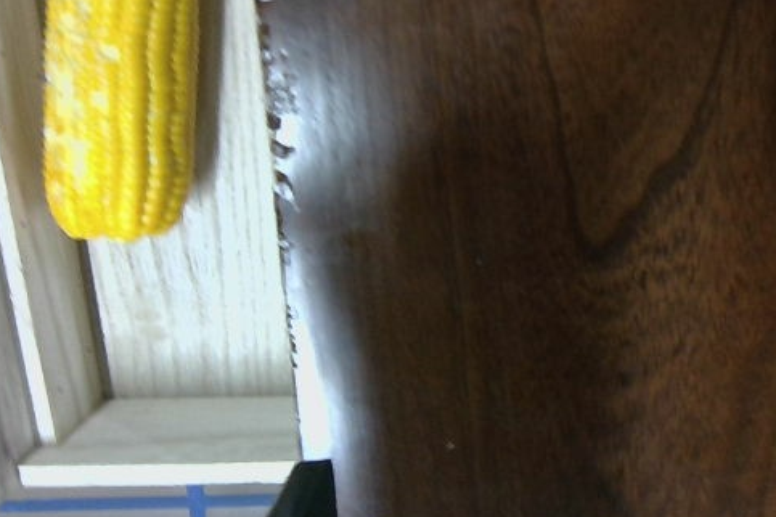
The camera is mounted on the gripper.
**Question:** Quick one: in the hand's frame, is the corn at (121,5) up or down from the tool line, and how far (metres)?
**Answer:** 0.114 up

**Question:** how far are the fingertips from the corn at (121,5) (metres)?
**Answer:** 0.211

